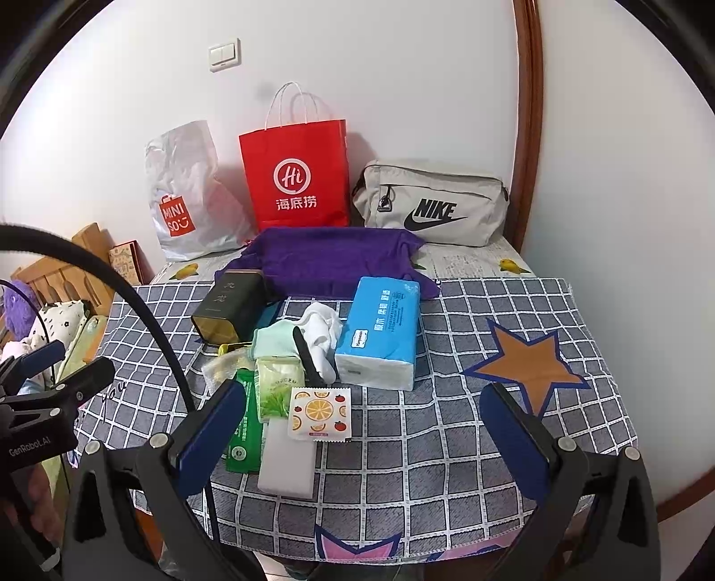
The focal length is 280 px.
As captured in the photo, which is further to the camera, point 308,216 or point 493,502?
point 308,216

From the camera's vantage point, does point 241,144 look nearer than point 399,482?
No

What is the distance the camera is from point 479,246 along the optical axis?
0.600 m

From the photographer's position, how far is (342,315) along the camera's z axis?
426mm

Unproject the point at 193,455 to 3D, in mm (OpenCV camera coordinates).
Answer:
(-51, 45, 62)

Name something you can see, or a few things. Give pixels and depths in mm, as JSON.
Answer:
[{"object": "mint cloth", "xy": [275, 342], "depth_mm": 338}, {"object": "white block", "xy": [288, 461], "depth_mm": 232}, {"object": "blue tissue pack", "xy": [380, 331], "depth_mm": 312}, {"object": "grey pouch", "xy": [429, 206], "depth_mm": 556}, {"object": "fruit-print sachet", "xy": [320, 414], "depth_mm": 263}, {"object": "white bag", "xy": [188, 192], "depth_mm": 464}]

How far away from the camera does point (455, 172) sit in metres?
0.546

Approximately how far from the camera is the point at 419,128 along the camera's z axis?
1.943 ft

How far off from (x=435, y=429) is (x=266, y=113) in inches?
29.54

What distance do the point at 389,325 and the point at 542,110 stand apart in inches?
28.36

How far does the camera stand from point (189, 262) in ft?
1.914

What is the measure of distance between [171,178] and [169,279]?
23.5 centimetres

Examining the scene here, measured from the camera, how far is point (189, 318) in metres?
0.421

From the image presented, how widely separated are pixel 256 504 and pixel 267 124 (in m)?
0.763

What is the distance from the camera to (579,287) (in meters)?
0.495

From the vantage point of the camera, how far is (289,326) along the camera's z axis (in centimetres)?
35.7

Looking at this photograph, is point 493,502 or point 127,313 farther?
point 127,313

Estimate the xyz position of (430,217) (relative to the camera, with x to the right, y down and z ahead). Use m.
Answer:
(0.146, -0.187, 0.565)
